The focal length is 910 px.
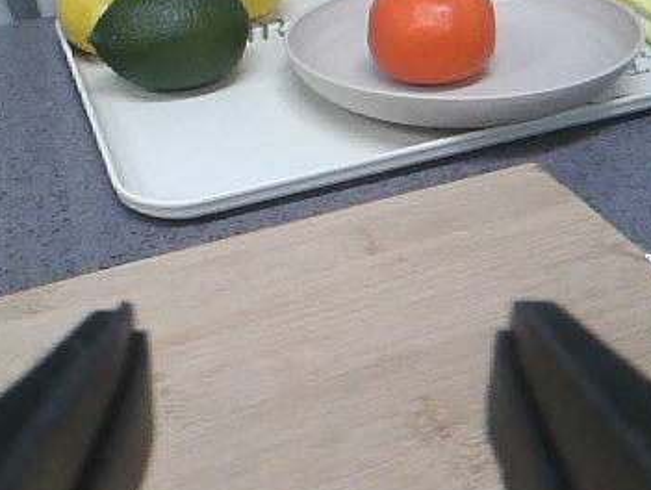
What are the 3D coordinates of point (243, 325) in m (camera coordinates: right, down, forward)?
(-0.030, 0.029, 0.336)

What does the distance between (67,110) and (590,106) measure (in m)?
0.280

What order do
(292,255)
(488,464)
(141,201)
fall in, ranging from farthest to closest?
1. (141,201)
2. (292,255)
3. (488,464)

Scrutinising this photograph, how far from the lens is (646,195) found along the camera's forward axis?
425 millimetres

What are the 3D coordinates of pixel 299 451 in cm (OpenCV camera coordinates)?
(-0.8, 6.3, 29.2)

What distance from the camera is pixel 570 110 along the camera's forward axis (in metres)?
0.464

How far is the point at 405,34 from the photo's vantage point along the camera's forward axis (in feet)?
1.543

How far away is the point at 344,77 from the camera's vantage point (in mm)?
517

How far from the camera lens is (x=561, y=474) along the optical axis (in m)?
0.095

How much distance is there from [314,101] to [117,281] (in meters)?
0.183

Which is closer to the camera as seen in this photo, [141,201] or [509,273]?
[509,273]

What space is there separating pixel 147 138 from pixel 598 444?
40.7cm

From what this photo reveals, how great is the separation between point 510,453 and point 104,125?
0.401 meters

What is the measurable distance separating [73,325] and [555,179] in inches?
8.59

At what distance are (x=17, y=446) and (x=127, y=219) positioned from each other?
0.341 metres

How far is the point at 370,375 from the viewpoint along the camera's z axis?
1.040 ft

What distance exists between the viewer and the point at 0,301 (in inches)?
13.67

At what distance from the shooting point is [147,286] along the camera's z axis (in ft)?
1.161

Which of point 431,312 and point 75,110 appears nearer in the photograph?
point 431,312

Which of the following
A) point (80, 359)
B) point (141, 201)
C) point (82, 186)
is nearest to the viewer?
point (80, 359)

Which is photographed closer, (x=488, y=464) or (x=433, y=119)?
(x=488, y=464)

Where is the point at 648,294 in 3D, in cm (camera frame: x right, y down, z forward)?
(12.1, 1.8, 35.0)

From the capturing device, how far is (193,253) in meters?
0.371
